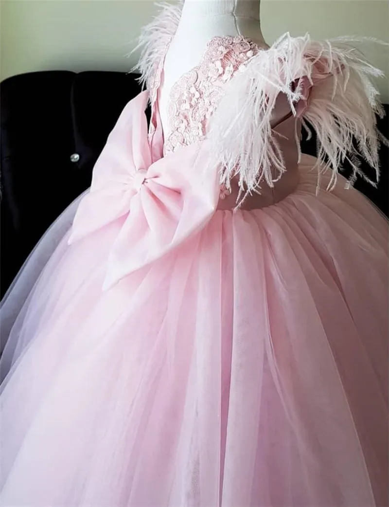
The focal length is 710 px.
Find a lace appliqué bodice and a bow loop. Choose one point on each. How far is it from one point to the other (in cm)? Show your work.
Lace appliqué bodice: at (204, 89), depth ≈ 88.4 cm
Bow loop: at (145, 195), depth ≈ 90.2 cm
Offset in the image plane ≈ 15.0 cm
Depth offset = 90.2 - 88.4 = 1.8 cm
Total distance = √(offset in the image plane² + depth offset²) = √(15.0² + 1.8²) = 15.1 cm
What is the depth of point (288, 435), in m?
0.789
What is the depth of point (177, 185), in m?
0.897
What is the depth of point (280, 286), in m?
0.853
